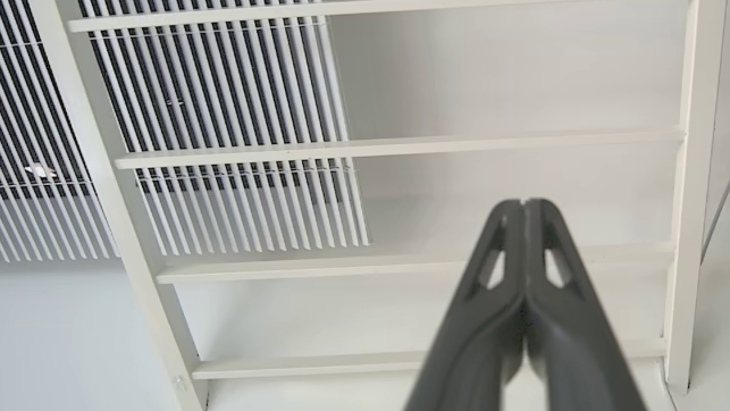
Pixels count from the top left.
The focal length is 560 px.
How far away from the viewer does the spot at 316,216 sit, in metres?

0.993 m.

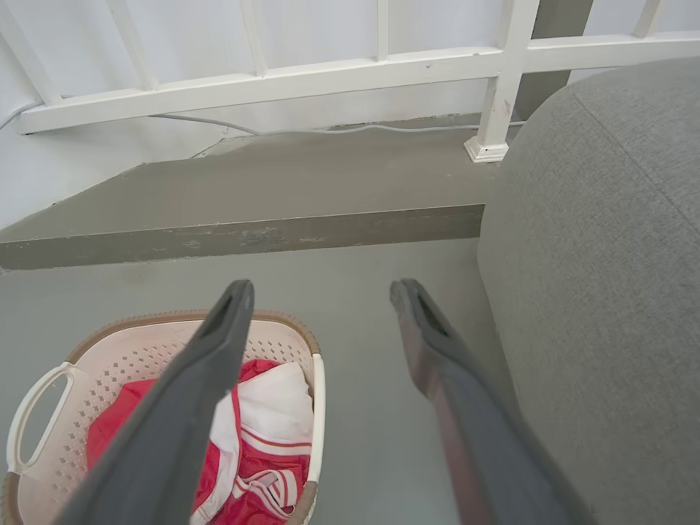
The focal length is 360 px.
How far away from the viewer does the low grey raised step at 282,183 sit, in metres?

0.672 m.

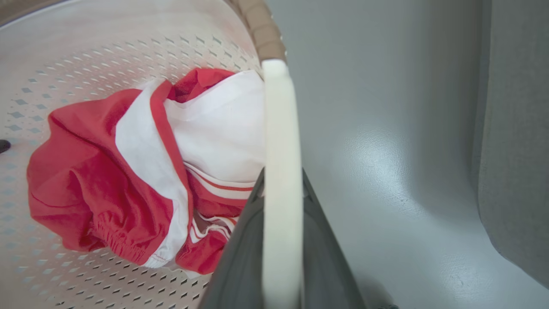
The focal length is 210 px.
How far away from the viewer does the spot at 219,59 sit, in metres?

0.161 m.

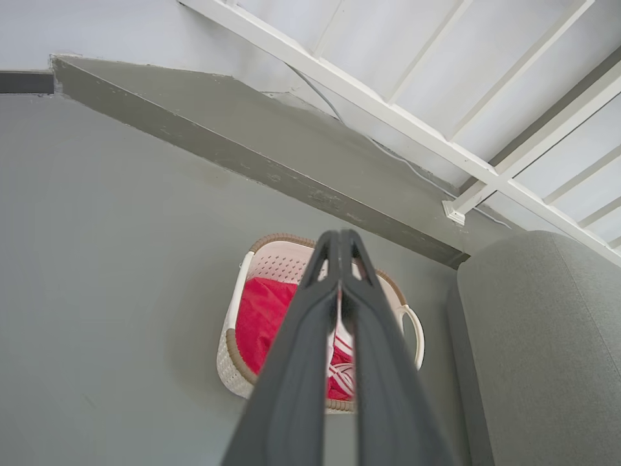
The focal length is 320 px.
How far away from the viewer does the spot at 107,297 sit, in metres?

0.451 m.

